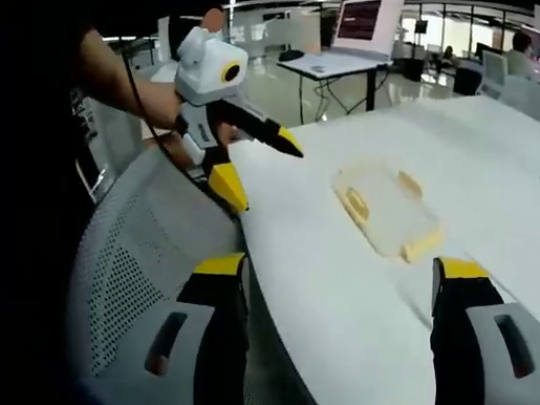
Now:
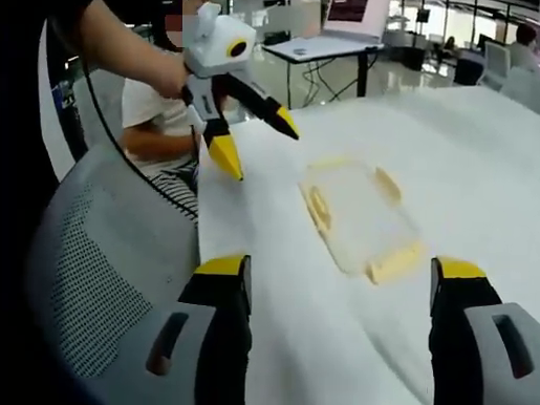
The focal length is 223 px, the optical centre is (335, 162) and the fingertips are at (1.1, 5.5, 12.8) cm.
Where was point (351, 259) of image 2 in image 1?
[387, 245]
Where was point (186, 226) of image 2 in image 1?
[229, 226]
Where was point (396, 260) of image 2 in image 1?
[423, 244]
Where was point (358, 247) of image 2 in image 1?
[391, 234]
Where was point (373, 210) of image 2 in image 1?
[400, 205]
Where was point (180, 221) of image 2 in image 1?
[224, 222]
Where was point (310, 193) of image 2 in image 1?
[347, 193]
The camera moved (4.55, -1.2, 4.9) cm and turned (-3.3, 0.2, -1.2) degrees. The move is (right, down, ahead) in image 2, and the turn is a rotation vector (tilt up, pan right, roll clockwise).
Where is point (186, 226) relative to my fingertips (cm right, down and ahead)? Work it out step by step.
Match in image 1: (229, 226)
Lens distortion: too large to triangulate
Estimated depth ≈ 23.6 cm
Right of the camera ≈ -19.6 cm
Down from the camera ≈ 8.4 cm
From the fingertips = (right, down, depth) − fingertips = (-19.6, 8.4, 23.6) − (1.1, 5.5, 12.8) = (-20.7, 2.9, 10.8) cm
Would closing now pinch that exact spot? no
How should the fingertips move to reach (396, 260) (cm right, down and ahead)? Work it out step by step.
Match in image 1: (423, 244)
Lens distortion: too large to triangulate
Estimated depth ≈ 21.9 cm
Right of the camera ≈ 6.6 cm
Down from the camera ≈ 10.6 cm
From the fingertips = (right, down, depth) − fingertips = (6.6, 10.6, 21.9) − (1.1, 5.5, 12.8) = (5.5, 5.1, 9.1) cm
Would closing now pinch that exact spot? no
